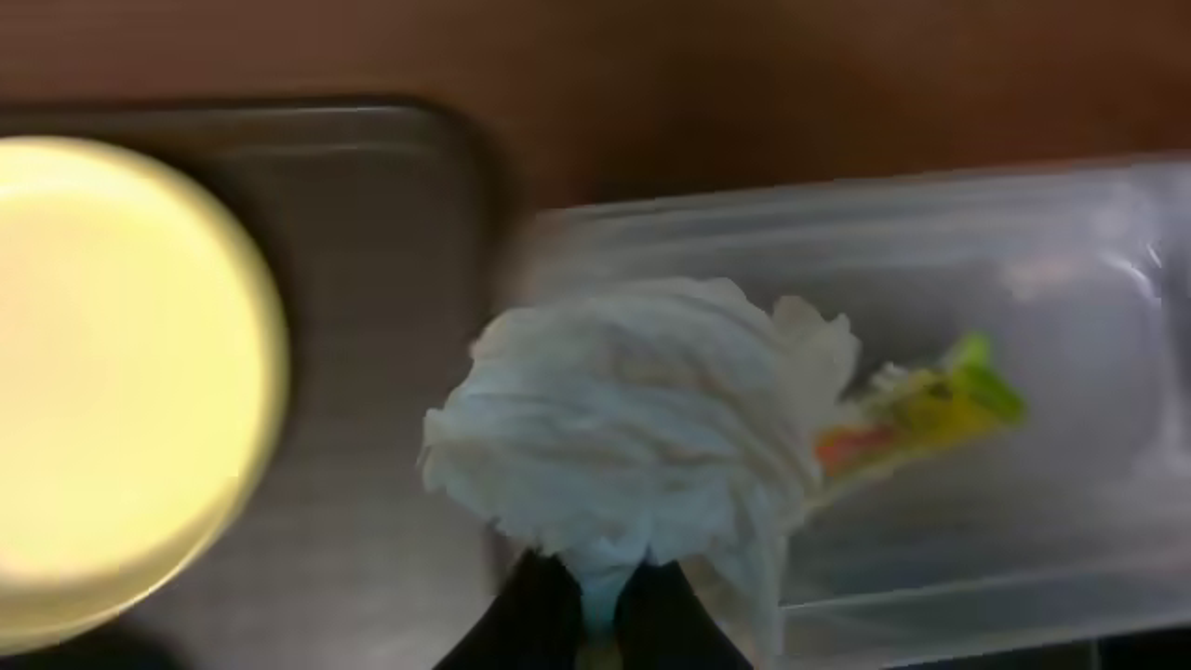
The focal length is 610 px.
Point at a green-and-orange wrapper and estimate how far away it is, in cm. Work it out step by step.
Location: (910, 410)
Endpoints: (882, 368), (919, 457)
Span in pixels = sqrt((919 - 882)^2 + (457 - 368)^2) = 96 px
True span: about 4.2 cm
Depth = focal length * true span / span in pixels = 610 * 4.2 / 96 = 26.7 cm
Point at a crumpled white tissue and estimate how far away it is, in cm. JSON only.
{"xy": [633, 428], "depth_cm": 9.0}
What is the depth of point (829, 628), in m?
0.255
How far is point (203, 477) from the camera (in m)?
0.241
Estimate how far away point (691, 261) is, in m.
0.273
